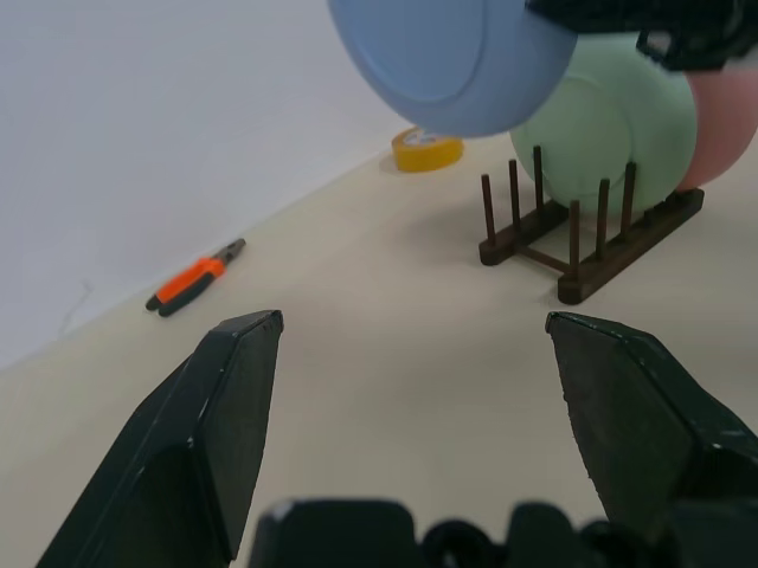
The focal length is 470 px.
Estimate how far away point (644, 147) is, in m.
0.358
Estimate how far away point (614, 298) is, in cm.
38.5
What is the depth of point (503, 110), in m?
0.241
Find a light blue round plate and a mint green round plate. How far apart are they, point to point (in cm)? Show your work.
Light blue round plate: pixel (449, 55), depth ≈ 23.2 cm
Mint green round plate: pixel (609, 130), depth ≈ 37.1 cm
Gap across the image ≈ 15.0 cm
Depth gap = 37.1 - 23.2 = 13.9 cm
Distance = sqrt(gap across the image^2 + depth gap^2) = sqrt(15.0^2 + 13.9^2) = 20.5 cm
